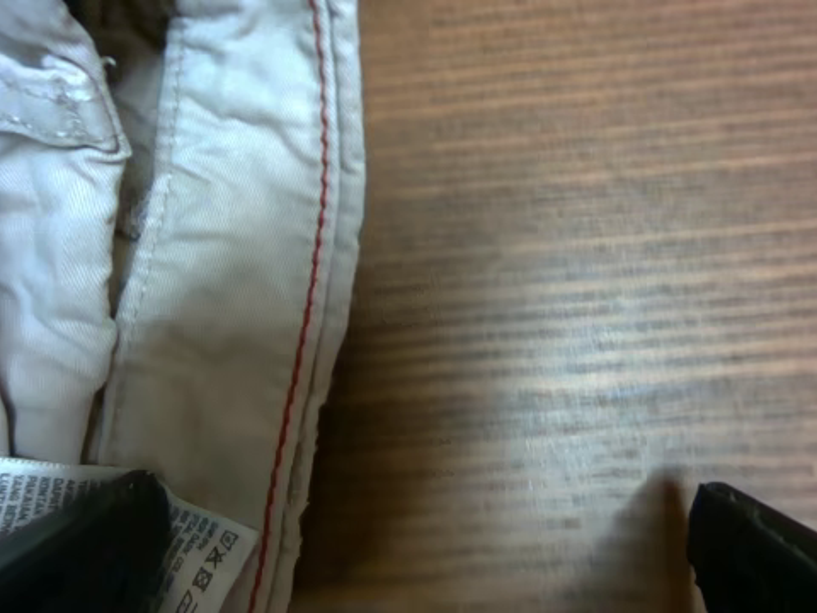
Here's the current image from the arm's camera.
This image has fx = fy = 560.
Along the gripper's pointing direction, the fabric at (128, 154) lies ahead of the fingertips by 3 cm.
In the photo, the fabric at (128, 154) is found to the left of the gripper.
